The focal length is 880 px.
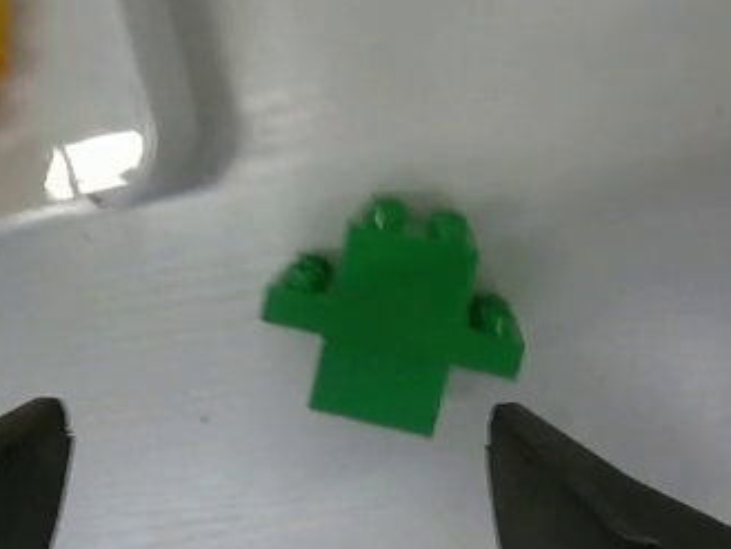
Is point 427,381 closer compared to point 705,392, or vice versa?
point 427,381

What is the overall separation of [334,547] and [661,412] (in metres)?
0.100

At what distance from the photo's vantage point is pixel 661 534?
90 millimetres

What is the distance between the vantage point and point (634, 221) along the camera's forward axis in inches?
9.06

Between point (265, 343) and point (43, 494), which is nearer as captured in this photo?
point (43, 494)

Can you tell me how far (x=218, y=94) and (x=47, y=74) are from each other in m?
0.046

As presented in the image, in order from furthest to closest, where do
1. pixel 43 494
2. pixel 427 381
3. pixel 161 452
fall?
1. pixel 161 452
2. pixel 427 381
3. pixel 43 494

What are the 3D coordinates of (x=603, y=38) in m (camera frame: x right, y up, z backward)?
(0.059, 0.058, -0.222)

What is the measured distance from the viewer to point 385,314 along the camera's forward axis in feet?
0.681

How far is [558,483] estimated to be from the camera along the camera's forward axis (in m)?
0.108

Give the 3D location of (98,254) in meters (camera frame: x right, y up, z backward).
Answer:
(-0.075, 0.006, -0.243)

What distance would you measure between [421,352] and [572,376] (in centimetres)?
5.3

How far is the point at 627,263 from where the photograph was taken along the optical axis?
0.762 feet

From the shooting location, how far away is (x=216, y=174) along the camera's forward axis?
236mm

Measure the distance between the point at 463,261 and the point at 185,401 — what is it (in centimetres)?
9.5

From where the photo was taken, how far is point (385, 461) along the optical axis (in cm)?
24.8

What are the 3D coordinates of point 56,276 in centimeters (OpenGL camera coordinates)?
(-8.9, -0.1, -24.5)

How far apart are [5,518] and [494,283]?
14.9 cm

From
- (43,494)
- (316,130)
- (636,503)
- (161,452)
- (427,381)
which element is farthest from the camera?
(161,452)

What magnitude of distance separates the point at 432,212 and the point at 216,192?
0.058m

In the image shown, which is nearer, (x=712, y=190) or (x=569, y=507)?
(x=569, y=507)

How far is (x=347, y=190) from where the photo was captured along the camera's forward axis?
0.234 m

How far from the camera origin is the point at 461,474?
24.7cm
